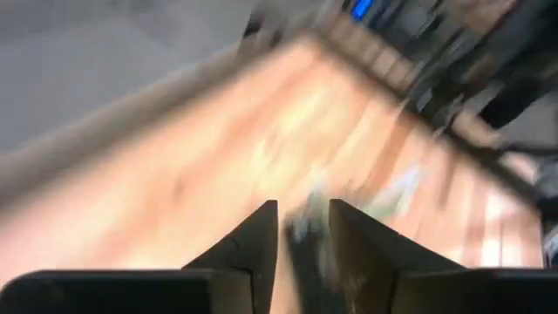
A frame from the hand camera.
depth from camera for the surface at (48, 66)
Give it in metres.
Around 1.37 metres.
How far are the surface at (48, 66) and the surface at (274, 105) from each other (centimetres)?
Roughly 144 centimetres in a straight line.
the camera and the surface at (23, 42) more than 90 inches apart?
no
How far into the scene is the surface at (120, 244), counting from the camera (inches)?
The depth is 13 inches.
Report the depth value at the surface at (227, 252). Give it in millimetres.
Close to 65 millimetres.
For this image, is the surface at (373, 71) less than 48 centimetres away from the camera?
no
